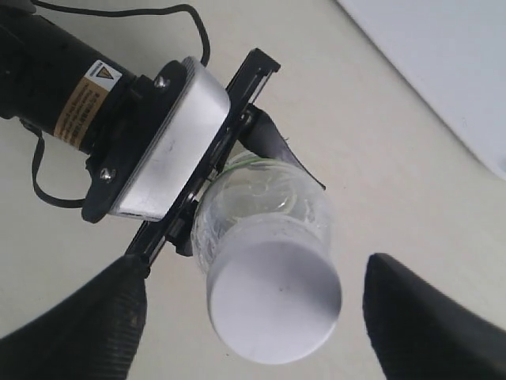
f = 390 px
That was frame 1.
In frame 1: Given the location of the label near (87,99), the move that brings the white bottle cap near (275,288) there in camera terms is 9 cm to the left, 7 cm up and 9 cm forward.
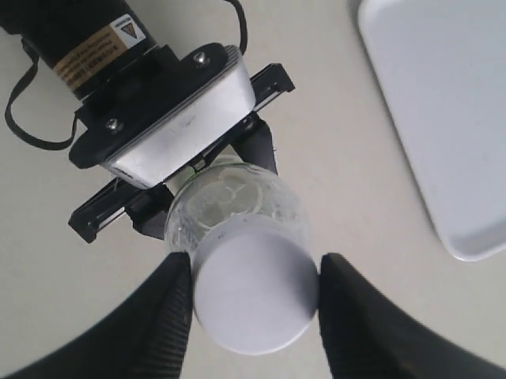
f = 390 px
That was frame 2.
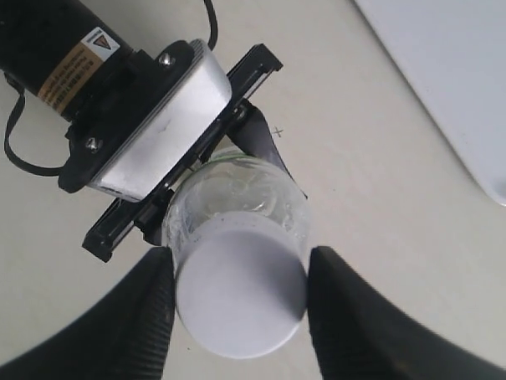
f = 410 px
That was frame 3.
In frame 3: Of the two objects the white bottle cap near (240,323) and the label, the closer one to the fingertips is the white bottle cap.
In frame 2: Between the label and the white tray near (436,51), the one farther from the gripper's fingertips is the white tray.
